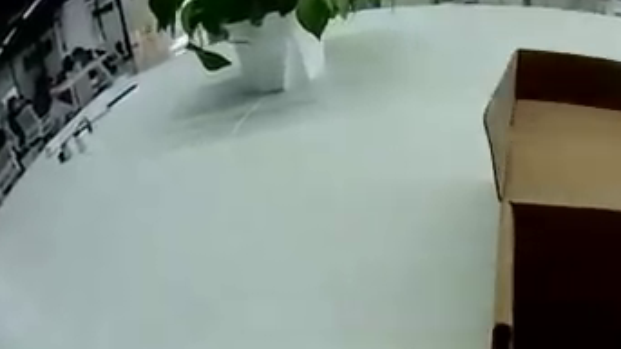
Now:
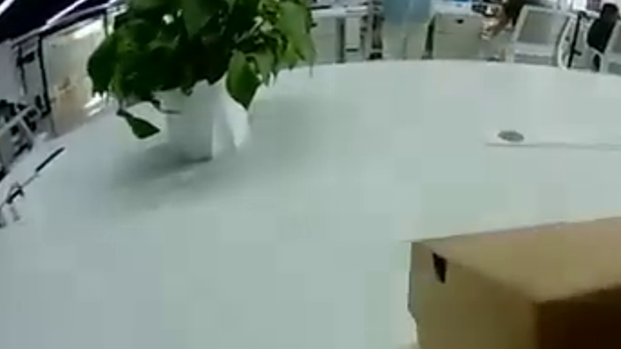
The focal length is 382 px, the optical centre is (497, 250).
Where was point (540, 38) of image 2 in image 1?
out of view
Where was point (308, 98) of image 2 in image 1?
[390, 37]
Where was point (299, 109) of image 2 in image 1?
[380, 47]
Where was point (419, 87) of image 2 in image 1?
[511, 32]
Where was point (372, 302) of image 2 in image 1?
[431, 246]
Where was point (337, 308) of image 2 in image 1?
[392, 248]
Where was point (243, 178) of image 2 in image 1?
[314, 110]
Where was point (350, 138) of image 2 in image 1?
[433, 75]
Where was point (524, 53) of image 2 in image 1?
out of view
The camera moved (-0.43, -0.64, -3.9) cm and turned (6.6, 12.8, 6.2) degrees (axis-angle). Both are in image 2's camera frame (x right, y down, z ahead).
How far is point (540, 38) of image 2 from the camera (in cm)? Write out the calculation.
Match in image 1: out of view, so can't triangulate
Depth ≈ 233.2 cm
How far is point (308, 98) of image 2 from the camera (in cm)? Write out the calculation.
Match in image 1: (390, 37)
Lens distortion: too large to triangulate
Depth ≈ 65.6 cm
